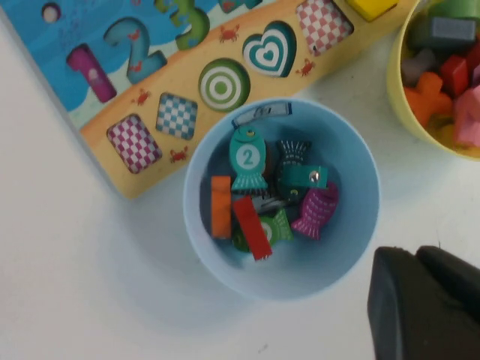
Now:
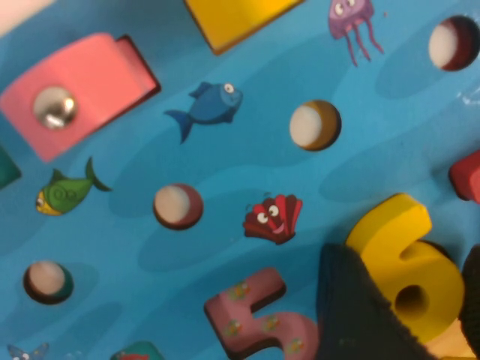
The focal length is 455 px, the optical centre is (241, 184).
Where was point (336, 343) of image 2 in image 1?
on the gripper
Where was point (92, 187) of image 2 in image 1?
out of view
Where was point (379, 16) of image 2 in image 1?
out of view
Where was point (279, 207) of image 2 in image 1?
out of view
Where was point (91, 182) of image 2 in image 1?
out of view
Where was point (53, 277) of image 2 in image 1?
out of view
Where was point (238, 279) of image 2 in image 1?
out of view
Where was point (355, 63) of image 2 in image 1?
out of view
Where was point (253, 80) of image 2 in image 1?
out of view
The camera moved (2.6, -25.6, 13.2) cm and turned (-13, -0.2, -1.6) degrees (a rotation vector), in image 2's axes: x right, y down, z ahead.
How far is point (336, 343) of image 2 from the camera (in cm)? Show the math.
Same point in image 1: it moves with the camera, so can't triangulate
Depth by eye ≈ 6.5 cm
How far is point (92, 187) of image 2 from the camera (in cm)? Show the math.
Same point in image 1: out of view, so can't triangulate
Depth by eye ≈ 10.9 cm
